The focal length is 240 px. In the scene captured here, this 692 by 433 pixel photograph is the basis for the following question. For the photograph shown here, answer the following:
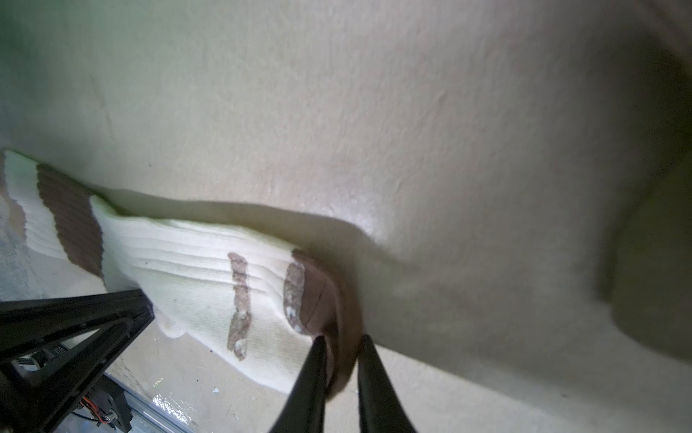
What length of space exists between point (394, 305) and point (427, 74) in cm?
7.3

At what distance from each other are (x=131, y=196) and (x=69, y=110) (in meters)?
0.052

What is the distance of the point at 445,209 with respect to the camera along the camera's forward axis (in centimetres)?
7.3

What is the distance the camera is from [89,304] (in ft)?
0.433

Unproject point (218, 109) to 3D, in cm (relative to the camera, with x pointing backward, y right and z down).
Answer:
(-9.1, -4.6, -3.6)

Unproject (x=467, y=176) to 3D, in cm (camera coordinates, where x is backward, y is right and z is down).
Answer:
(-6.8, 3.5, -1.0)

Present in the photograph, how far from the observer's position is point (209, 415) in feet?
0.654

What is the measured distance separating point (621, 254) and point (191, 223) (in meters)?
0.152

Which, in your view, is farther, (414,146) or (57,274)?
(57,274)

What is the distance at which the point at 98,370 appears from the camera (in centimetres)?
13.8

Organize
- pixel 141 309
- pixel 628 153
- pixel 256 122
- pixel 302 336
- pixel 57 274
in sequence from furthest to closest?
1. pixel 57 274
2. pixel 141 309
3. pixel 302 336
4. pixel 256 122
5. pixel 628 153

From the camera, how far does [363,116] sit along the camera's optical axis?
2.85 inches

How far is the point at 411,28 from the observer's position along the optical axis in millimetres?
61

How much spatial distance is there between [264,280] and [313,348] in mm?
34

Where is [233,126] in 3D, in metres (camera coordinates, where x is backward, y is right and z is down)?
(-0.091, -0.040, -0.030)

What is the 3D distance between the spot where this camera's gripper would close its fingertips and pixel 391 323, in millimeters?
22

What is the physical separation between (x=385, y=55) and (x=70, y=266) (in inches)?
10.75

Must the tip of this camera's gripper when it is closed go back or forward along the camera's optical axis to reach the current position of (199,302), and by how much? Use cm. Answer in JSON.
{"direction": "forward", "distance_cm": 3.2}

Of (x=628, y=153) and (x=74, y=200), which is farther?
(x=74, y=200)

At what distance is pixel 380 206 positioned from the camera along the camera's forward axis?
0.081 metres

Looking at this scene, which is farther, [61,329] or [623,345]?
[61,329]

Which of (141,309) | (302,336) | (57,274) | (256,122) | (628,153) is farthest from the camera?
(57,274)

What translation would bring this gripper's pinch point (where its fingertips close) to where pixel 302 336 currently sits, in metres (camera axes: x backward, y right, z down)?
(-0.012, -0.018, -0.001)

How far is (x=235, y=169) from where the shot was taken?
0.319 feet

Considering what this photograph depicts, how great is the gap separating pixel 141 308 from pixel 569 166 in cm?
21.1

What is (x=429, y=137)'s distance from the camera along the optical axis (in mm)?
68

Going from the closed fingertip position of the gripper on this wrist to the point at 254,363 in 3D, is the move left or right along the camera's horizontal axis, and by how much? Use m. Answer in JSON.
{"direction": "left", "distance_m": 0.046}
